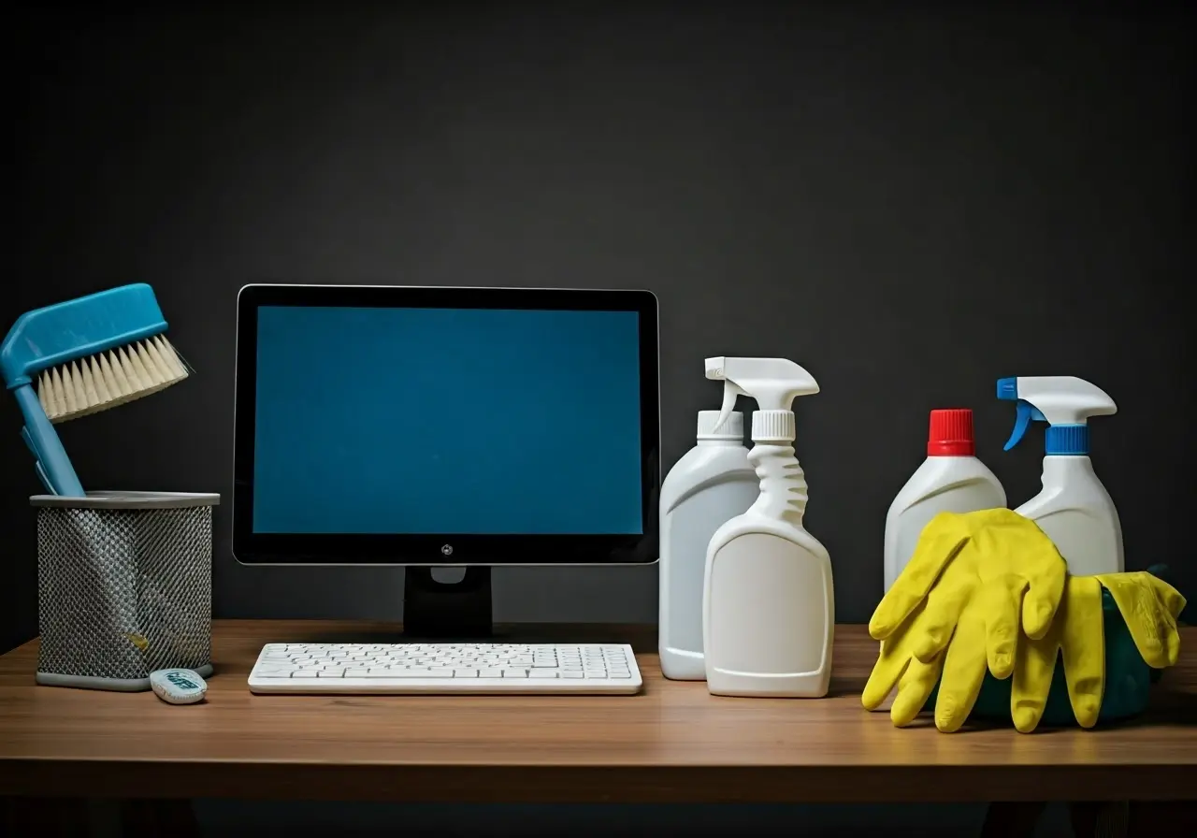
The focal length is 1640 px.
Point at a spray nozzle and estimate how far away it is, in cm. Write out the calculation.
Location: (1055, 409)
Edges: (997, 397), (1116, 411)
Size in the image = √((1116 - 997)² + (411 - 397)²) = 120 px
Real size ≈ 10.6 cm
Depth = focal length × real size / size in the image = 1640 × 10.6 / 120 = 144.9 cm
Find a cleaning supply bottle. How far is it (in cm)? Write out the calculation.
Location: (768, 555)
Edges: (765, 358), (770, 696)
Size in the image = √((770 - 765)² + (696 - 358)²) = 338 px
Real size ≈ 29.2 cm
Depth = focal length × real size / size in the image = 1640 × 29.2 / 338 = 141.7 cm
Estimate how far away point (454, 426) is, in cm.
165.6
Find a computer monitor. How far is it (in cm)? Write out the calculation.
Location: (444, 432)
Edges: (236, 432), (659, 436)
Size in the image = √((659 - 236)² + (436 - 432)²) = 423 px
Real size ≈ 42.5 cm
Depth = focal length × real size / size in the image = 1640 × 42.5 / 423 = 164.8 cm
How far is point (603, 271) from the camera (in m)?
1.978
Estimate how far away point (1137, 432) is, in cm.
199.6
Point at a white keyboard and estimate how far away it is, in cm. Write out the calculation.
Location: (447, 668)
Edges: (256, 668), (637, 668)
Size in the image = 637 - 256 = 381 px
Real size ≈ 34.0 cm
Depth = focal length × real size / size in the image = 1640 × 34.0 / 381 = 146.4 cm
